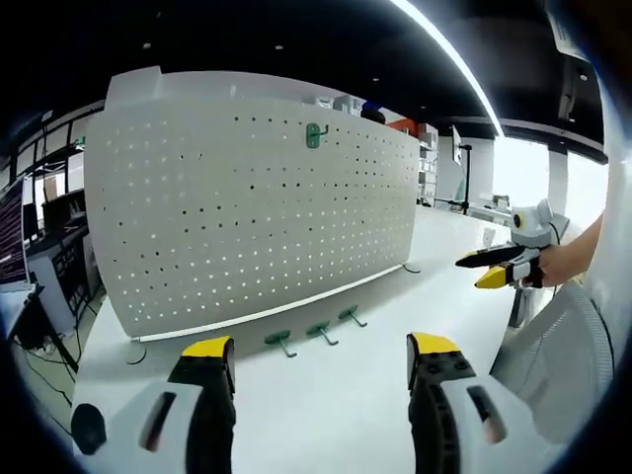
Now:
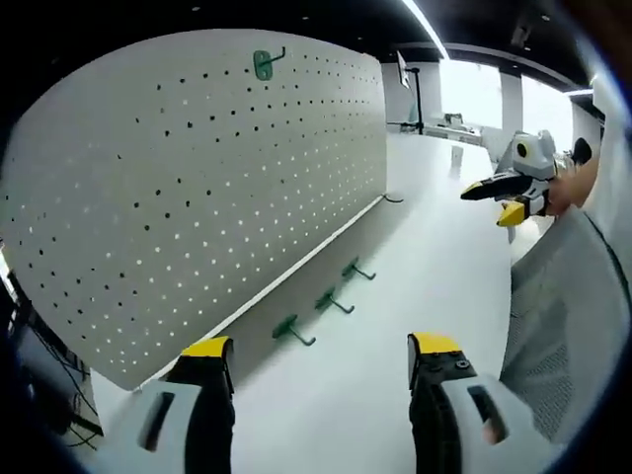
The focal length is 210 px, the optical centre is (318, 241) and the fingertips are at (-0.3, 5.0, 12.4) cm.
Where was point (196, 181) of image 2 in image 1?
[245, 209]
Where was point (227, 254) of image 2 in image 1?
[253, 270]
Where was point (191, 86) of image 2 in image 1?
[256, 141]
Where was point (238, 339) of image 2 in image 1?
[237, 338]
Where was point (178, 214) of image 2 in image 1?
[226, 228]
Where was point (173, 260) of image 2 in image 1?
[212, 257]
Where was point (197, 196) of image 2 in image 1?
[244, 220]
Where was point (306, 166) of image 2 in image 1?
[333, 222]
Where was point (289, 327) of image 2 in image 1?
[279, 340]
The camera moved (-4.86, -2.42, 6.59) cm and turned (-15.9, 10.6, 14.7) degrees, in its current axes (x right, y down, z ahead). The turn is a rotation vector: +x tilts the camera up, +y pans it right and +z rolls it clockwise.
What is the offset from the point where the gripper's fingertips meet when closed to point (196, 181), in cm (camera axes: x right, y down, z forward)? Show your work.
Same point in image 1: (245, 209)
Lens distortion: too large to triangulate
Depth by eye ≈ 18.2 cm
Right of the camera ≈ -12.6 cm
Down from the camera ≈ -6.2 cm
Offset = (right, down, depth) − fingertips = (-12.6, -6.2, 18.2) − (-0.3, 5.0, 12.4) = (-12.3, -11.2, 5.8) cm
Between the fingers? no
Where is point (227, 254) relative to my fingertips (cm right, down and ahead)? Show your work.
Same point in image 1: (253, 270)
Lens distortion: too large to triangulate
Depth by eye ≈ 24.2 cm
Right of the camera ≈ -11.3 cm
Down from the camera ≈ 1.6 cm
Offset = (right, down, depth) − fingertips = (-11.3, 1.6, 24.2) − (-0.3, 5.0, 12.4) = (-11.0, -3.4, 11.8) cm
Between the fingers? no
